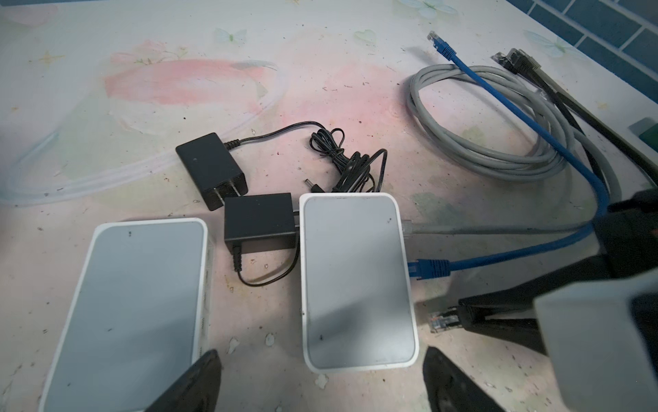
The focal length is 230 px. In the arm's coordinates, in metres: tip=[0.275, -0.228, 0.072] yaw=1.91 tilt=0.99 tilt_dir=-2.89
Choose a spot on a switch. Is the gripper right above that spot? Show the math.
Switch: at (355, 282)
Spot straight below the gripper: (307, 361)
Error right in the picture: about 0.029 m
Error up in the picture: about 0.041 m
Picture right, in the arm's axes = (cos(yaw), sin(yaw)) = (cos(1.91), sin(1.91)) = (-0.333, 0.943)
Picture up, in the arm's axes = (-sin(yaw), cos(yaw)) = (-0.943, -0.333)
Move = error right * picture right + error up * picture up = 0.029 * (-0.333, 0.943) + 0.041 * (-0.943, -0.333) = (-0.048, 0.014) m
Goal = tip + move = (0.275, -0.228) + (-0.048, 0.014) = (0.227, -0.214) m
Length of the move = sqrt((-0.048)^2 + 0.014^2) = 0.050 m
Lined up (within 0.02 m)? 0.050 >= 0.02, so no
